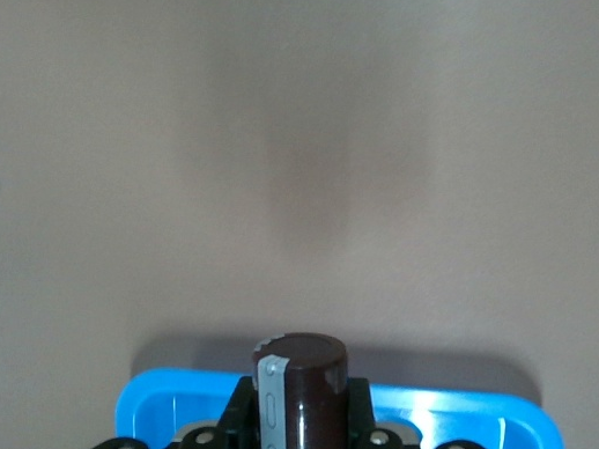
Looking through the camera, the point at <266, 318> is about 280 mm away.
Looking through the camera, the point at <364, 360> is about 272 mm away.
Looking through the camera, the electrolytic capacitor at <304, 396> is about 124 mm away.
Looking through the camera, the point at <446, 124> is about 247 mm away.
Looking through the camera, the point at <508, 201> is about 246 mm away.
